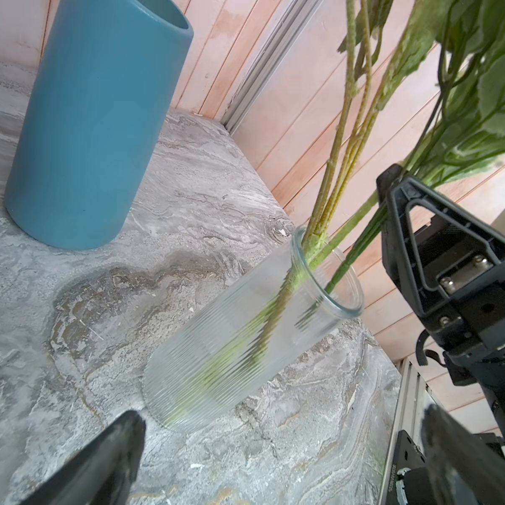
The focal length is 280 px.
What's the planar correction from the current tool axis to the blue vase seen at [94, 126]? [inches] left 5.2 in, then up 3.0 in
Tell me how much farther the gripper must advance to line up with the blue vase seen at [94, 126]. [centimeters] approximately 16.5 cm
